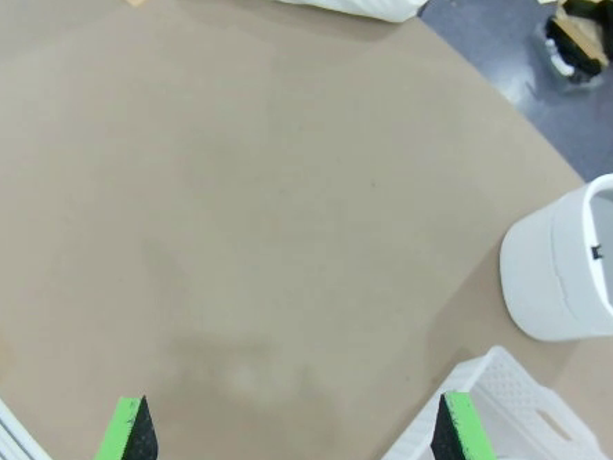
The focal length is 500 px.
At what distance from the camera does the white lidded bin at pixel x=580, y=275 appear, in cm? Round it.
The camera is 36cm from the white lidded bin at pixel x=580, y=275.
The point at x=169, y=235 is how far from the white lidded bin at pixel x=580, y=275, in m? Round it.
My estimate is 0.35m.
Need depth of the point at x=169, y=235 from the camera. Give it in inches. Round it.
About 17in from the camera.
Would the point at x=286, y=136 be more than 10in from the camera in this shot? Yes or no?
yes
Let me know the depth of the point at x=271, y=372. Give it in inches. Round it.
Looks like 16in.
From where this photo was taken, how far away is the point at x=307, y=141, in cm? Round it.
48cm from the camera.
